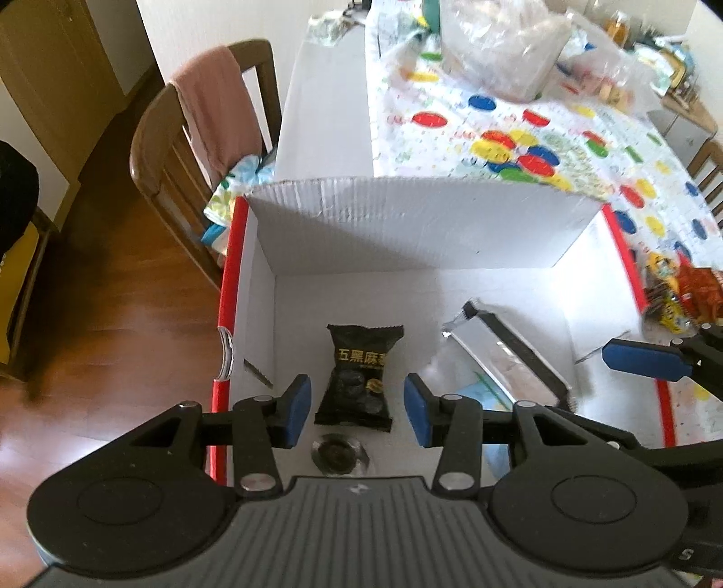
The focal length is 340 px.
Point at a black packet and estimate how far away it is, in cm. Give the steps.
Location: (352, 399)
Edge pixels: (353, 423), (365, 327)
Span in pixels = √((365 - 353)² + (423 - 327)²) = 97 px
Real span ≈ 7.1 cm
Depth = focal length × real span / span in pixels = 340 × 7.1 / 97 = 24.9 cm
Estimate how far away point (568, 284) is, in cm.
27.4
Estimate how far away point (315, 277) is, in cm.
29.4
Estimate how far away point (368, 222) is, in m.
0.24
